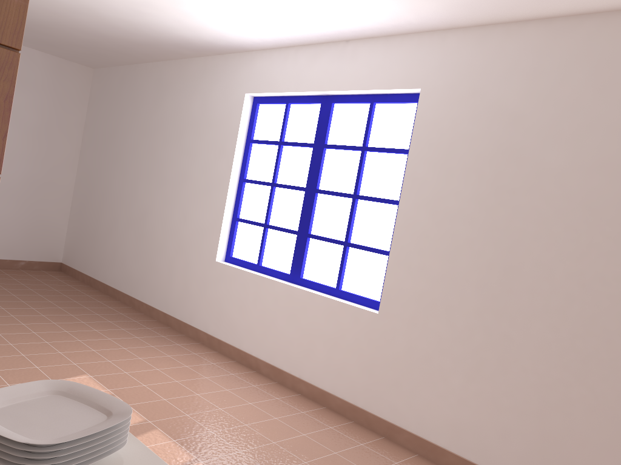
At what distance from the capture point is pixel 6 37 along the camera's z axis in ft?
5.49

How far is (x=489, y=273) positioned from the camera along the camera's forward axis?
2.93 metres

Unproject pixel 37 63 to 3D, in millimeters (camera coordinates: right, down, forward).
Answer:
(-3080, -1904, 6063)

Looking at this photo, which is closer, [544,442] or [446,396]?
[544,442]

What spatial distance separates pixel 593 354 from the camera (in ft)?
8.35

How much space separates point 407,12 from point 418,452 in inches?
100

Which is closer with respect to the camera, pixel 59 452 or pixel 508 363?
pixel 59 452

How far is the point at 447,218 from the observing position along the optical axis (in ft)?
10.3

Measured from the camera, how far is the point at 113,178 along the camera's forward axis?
5.93 metres

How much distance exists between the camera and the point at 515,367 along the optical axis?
2785 millimetres

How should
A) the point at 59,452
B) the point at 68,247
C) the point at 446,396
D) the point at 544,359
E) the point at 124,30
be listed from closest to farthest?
the point at 59,452, the point at 544,359, the point at 446,396, the point at 124,30, the point at 68,247

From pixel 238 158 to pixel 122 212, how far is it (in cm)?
186

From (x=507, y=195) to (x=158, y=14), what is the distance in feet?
9.25

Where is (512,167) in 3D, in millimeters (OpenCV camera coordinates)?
(1087, -351, 2898)

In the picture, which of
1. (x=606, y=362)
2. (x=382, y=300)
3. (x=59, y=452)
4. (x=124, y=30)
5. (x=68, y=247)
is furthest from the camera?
(x=68, y=247)

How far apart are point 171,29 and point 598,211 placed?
11.1ft

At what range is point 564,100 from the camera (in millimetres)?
2747

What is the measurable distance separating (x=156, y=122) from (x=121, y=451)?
4884 millimetres

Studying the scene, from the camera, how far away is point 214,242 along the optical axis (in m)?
4.59

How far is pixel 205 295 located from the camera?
4.60m

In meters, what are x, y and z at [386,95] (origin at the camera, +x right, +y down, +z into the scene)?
(0.51, -0.93, 3.63)

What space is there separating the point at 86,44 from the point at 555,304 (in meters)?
4.88

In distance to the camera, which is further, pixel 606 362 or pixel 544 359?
pixel 544 359
